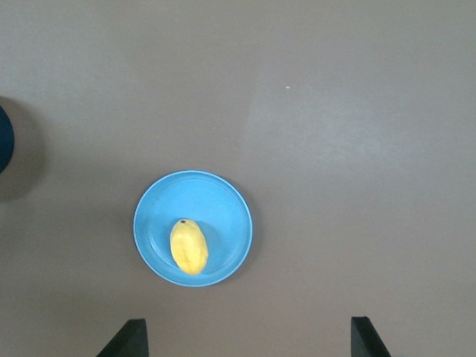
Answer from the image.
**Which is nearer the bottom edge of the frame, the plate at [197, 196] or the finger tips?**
The finger tips.

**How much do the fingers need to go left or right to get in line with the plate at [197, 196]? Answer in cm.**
Left by 11.2 cm.

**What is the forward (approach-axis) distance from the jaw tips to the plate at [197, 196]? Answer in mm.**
About 427 mm.

